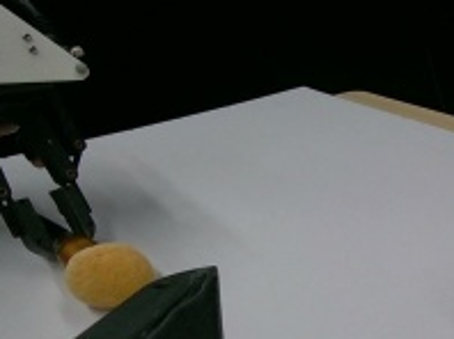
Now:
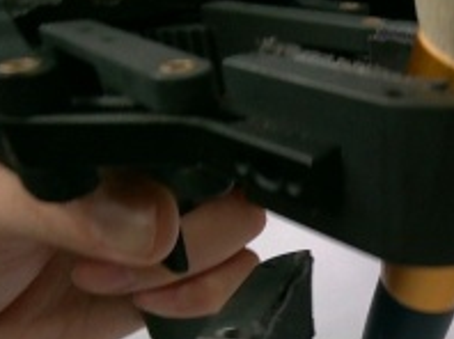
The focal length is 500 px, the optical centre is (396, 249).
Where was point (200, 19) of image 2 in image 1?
out of view
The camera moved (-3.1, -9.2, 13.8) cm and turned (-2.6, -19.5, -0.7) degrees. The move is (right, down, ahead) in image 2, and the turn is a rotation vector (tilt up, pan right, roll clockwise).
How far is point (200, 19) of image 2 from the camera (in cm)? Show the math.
Match in image 1: out of view, so can't triangulate
Depth by eye: about 10.7 cm
